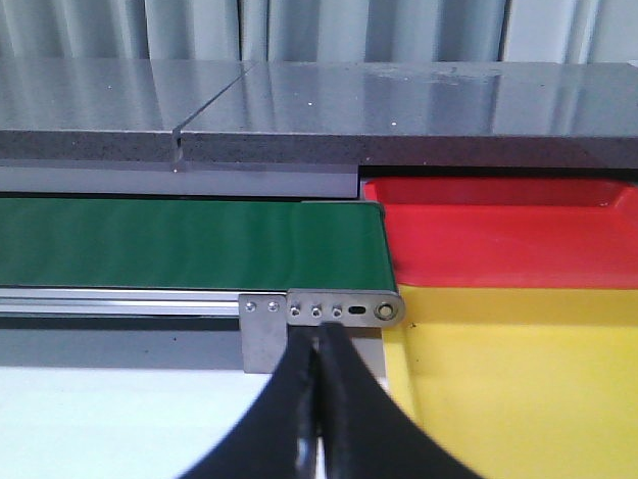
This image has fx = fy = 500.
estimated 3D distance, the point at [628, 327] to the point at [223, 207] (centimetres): 35.6
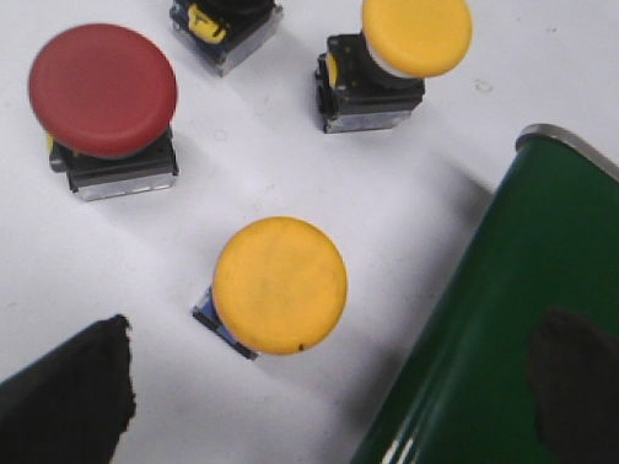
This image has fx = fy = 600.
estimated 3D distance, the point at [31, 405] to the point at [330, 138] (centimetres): 19.7
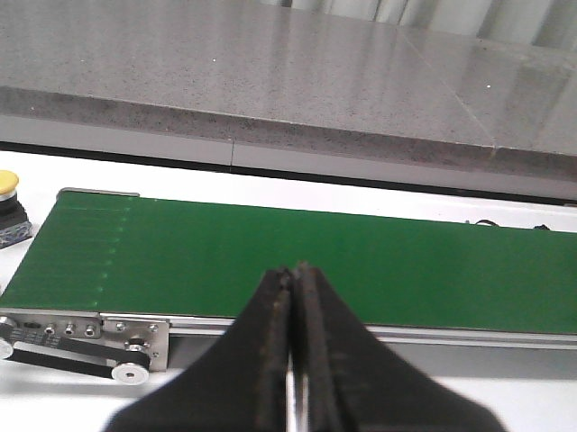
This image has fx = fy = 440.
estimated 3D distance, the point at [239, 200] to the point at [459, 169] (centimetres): 32.7
